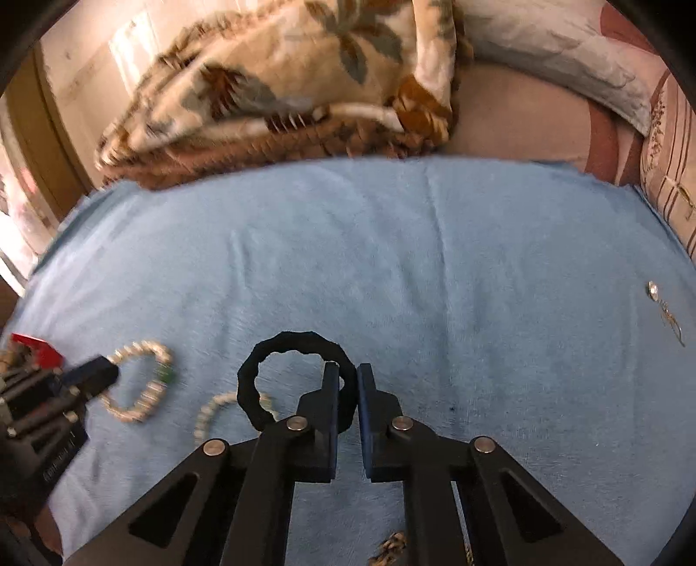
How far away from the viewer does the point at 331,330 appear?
6.55 inches

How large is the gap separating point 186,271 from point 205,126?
0.24 metres

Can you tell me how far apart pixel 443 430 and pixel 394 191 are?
0.22m

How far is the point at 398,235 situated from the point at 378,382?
121 mm

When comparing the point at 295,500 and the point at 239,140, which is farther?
the point at 239,140

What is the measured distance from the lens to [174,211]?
30.9cm

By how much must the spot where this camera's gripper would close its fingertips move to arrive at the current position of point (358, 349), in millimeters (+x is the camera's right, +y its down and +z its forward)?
(8, -9, 27)

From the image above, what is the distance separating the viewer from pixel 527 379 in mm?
126

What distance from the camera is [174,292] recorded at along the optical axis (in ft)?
0.68

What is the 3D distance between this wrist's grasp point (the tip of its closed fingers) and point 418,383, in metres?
0.04

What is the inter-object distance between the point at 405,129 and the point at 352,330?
0.28 meters

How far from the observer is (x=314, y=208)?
249 millimetres

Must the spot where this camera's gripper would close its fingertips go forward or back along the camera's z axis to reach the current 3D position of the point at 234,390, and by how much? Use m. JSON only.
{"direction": "forward", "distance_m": 0.020}

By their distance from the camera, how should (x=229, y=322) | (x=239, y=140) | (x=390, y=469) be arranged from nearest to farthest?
(x=390, y=469), (x=229, y=322), (x=239, y=140)

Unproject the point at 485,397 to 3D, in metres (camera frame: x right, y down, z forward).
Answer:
(0.078, 0.052, 0.126)

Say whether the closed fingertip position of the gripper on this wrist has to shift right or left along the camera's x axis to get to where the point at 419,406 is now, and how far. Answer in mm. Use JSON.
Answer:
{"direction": "right", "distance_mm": 39}

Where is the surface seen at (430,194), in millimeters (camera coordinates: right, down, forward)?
(87, -107, 242)

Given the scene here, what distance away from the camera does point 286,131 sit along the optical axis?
11.80 inches

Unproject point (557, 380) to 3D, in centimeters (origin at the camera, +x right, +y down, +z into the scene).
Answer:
(13.1, 4.8, 12.0)

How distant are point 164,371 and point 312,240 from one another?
0.16 metres

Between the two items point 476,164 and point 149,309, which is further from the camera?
point 476,164

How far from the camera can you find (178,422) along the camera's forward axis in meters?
0.14

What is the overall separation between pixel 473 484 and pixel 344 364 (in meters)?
0.08

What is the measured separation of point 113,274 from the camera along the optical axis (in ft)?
0.81

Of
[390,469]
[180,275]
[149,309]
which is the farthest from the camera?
[180,275]

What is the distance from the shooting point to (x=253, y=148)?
0.32m

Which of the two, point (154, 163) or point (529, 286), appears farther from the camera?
point (154, 163)
